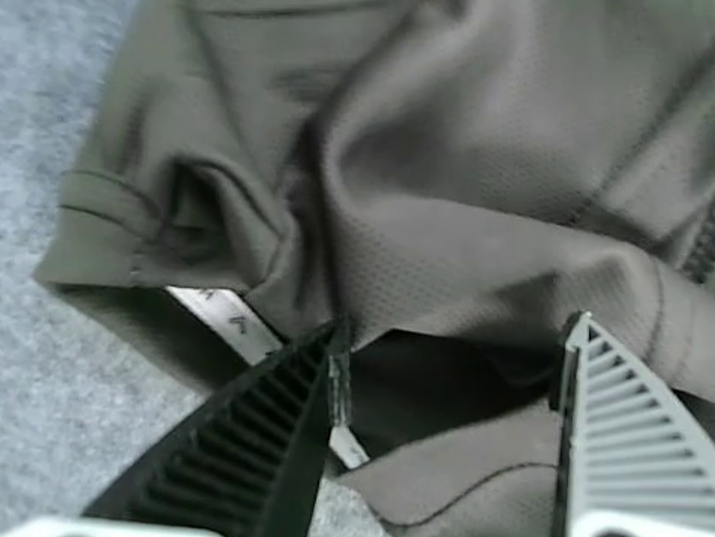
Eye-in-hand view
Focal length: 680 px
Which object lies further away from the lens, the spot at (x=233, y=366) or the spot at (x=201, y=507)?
the spot at (x=233, y=366)
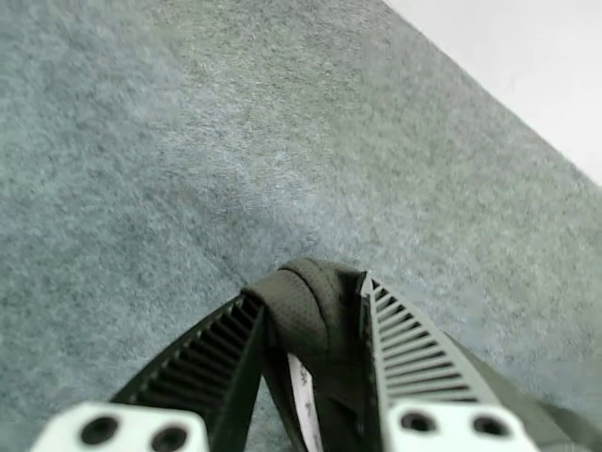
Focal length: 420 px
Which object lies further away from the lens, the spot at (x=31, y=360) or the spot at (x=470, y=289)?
the spot at (x=470, y=289)
